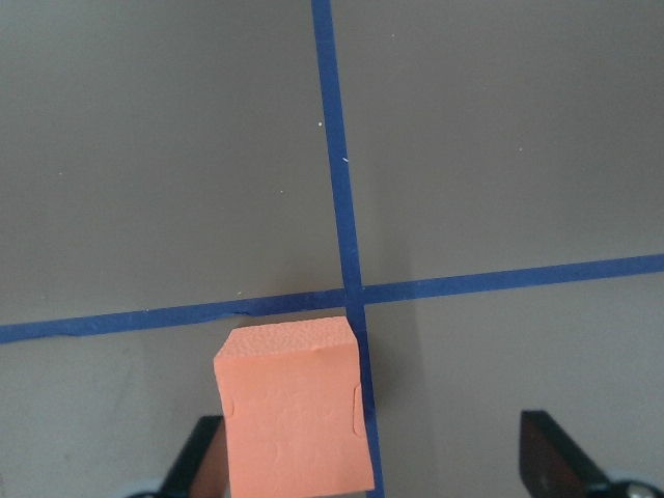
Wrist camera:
### What depth does the camera see the surface at (251, 212) at in mm? Tell me briefly.
About 248 mm from the camera.

### Of the surface at (538, 324) and the surface at (171, 470), which has the smaller depth? Tell me briefly.
Looks like the surface at (171, 470).

### how far away is the surface at (369, 425) from the camera in this shot
In mm, please. Answer in a sentence.
It's roughly 256 mm from the lens.

### Guess how far the surface at (114, 392) is from the lens. In mm, please. Tell me briefly.
248 mm or so.

### Calculate the distance from the surface at (316, 403) to the surface at (114, 392). In mm, please. Answer in a sentence.
I'd say 120 mm.

### What distance is the surface at (189, 174) from the camera at in mm? Tell me briefly.
Estimated at 245 mm.

